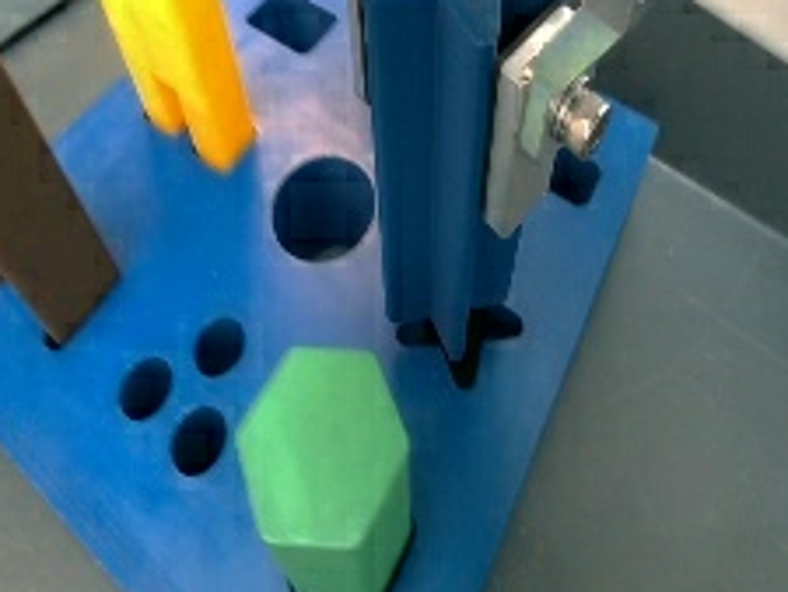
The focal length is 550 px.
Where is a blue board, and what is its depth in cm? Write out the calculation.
Location: (194, 246)
Edges: (107, 240), (532, 454)
Size in the image = √((532 - 107)² + (454 - 240)²) = 476 px
Real size ≈ 17.6 cm
Distance from the camera = focal length × real size / size in the image = 550 × 17.6 / 476 = 20.3 cm
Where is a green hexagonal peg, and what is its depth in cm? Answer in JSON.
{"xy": [323, 450], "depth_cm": 12.8}
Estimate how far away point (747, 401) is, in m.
0.240
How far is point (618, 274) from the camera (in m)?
0.271
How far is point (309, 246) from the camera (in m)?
0.265
